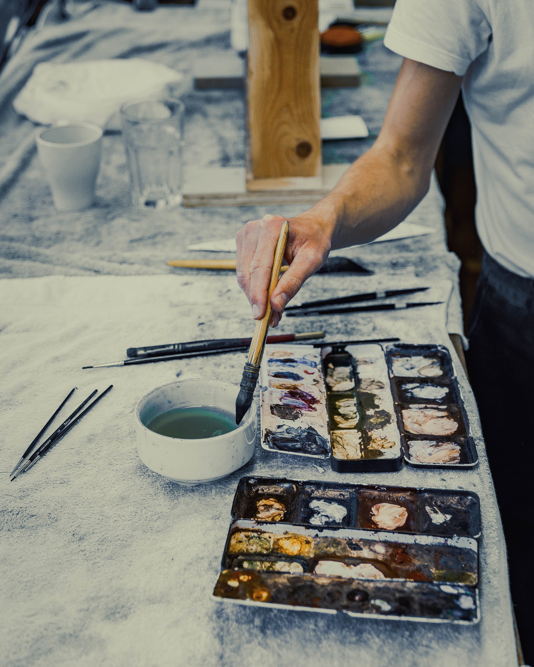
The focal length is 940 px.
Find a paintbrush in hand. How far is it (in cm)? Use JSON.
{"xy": [260, 336], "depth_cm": 83.6}
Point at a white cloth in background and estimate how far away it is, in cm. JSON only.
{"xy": [90, 89], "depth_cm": 151.3}
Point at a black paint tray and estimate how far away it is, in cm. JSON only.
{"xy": [362, 504], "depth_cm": 79.4}
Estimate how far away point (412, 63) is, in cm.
99.3
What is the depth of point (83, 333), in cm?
101.6
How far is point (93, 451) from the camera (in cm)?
85.7
